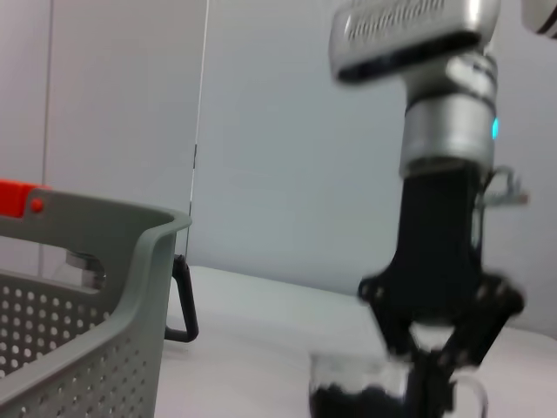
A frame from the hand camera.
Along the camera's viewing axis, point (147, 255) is 249 millimetres out.
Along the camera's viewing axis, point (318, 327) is 700 millimetres out.
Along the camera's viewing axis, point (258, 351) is 604 millimetres out.
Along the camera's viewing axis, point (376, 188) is 854 millimetres out.
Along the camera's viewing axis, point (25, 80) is 578 millimetres out.
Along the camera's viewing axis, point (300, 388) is 530 millimetres out.
